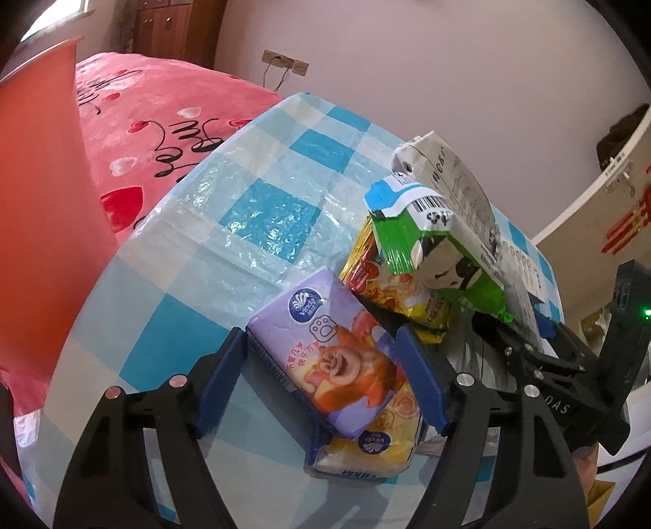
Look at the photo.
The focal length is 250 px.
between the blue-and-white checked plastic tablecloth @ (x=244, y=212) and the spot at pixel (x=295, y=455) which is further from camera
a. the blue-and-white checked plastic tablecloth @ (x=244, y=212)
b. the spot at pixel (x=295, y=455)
a
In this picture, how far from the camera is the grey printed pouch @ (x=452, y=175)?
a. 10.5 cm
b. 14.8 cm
b
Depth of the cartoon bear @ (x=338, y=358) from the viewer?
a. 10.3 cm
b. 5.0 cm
a
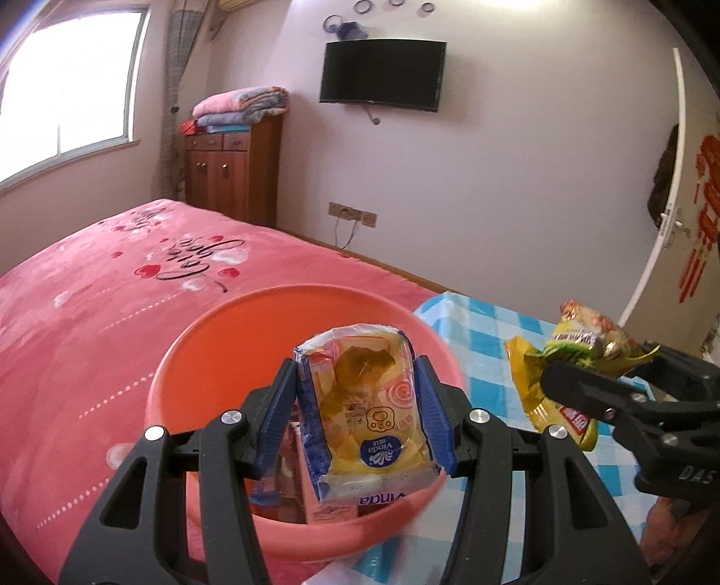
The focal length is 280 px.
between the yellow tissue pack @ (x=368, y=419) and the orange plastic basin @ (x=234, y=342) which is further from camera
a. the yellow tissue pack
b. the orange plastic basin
b
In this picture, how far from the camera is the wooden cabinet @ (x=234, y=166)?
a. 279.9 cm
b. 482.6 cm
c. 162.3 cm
c
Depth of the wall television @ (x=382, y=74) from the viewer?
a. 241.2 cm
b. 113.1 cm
b
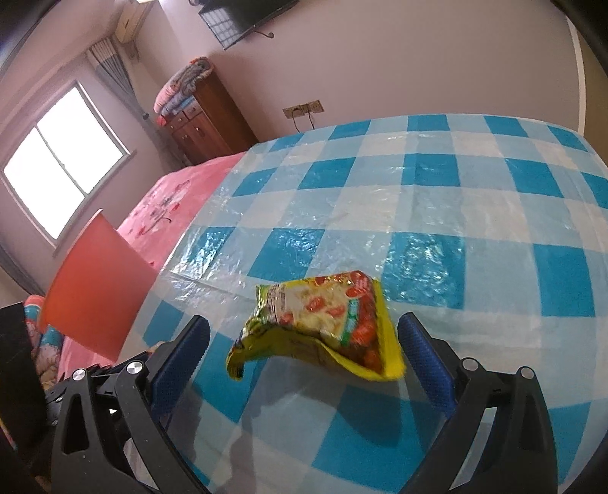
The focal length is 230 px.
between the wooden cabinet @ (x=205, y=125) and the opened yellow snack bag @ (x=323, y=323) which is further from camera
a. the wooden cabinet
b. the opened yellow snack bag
a
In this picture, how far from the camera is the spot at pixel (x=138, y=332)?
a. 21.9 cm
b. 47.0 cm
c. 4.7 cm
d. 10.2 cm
a
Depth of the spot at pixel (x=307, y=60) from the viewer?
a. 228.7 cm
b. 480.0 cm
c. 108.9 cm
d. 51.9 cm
c
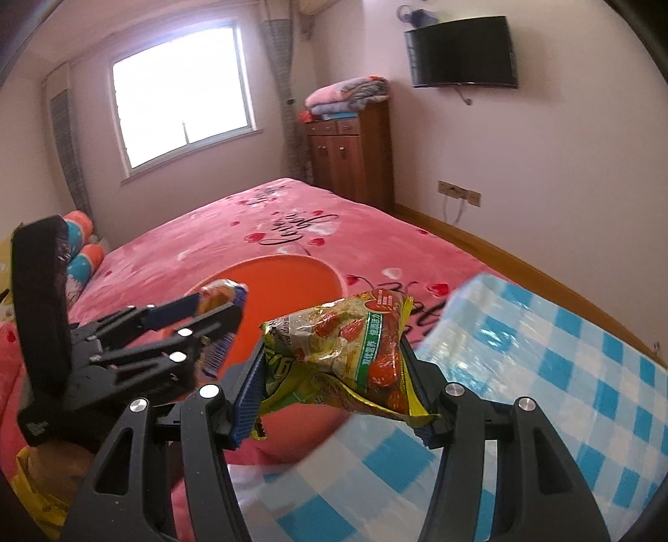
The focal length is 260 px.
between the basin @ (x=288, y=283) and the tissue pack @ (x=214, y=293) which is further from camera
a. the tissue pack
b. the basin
b
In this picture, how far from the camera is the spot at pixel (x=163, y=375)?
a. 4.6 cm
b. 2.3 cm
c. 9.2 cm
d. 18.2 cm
c
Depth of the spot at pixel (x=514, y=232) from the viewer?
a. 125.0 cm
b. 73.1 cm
a
